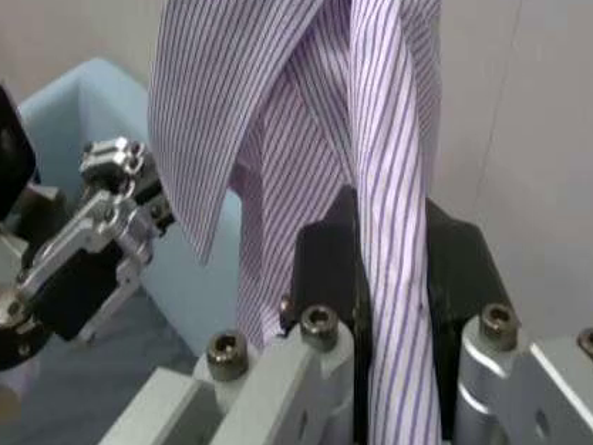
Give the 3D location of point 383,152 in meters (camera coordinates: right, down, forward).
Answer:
(0.021, -0.013, 0.111)

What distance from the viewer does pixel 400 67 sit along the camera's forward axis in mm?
116

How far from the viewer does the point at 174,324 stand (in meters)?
1.205

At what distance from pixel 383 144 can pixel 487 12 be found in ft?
1.663

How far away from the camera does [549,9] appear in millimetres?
486

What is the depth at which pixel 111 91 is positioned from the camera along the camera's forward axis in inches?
49.85

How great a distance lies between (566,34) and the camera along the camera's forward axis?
18.95 inches

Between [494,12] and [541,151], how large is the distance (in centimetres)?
13.9

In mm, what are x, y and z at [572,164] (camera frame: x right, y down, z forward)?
(326, -52, 516)

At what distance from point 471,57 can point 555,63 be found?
10.3 centimetres

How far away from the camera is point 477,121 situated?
59.0cm

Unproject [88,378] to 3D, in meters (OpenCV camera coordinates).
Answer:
(-0.476, 0.271, 1.098)

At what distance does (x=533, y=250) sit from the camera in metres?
0.581

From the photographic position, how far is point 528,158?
554 mm

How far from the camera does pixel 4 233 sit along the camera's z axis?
31.2cm

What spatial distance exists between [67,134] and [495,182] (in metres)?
1.278
